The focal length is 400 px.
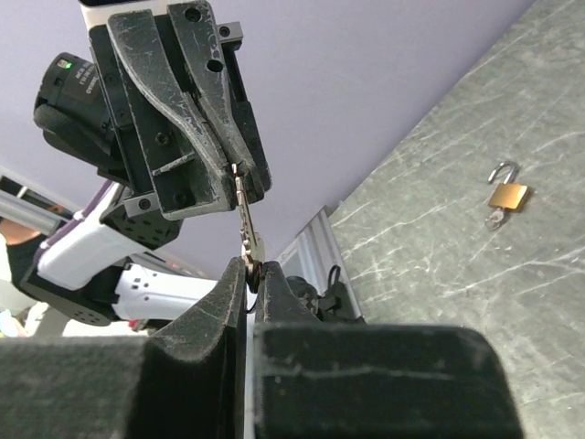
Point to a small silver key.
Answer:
(246, 220)

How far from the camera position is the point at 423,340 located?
34 millimetres

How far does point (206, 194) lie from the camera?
0.175 meters

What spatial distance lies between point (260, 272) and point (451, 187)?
498 millimetres

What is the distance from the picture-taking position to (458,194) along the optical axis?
1.802ft

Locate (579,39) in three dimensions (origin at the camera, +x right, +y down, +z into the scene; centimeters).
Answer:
(36.1, -22.6, 51.0)

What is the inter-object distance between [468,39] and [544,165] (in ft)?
0.957

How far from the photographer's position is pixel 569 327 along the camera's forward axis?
371 millimetres

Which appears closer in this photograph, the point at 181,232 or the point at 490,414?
the point at 490,414

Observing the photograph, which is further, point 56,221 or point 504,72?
point 56,221

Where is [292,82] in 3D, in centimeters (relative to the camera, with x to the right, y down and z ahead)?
(-0.2, -22.5, 65.1)

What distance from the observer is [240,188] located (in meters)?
0.129

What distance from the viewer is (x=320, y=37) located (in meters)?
0.617

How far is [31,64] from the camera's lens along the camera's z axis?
1.998 ft

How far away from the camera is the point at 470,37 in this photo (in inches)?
25.40

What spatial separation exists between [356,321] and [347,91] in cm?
37.5

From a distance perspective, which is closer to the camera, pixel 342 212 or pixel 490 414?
pixel 490 414

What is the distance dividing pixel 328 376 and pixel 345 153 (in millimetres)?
724
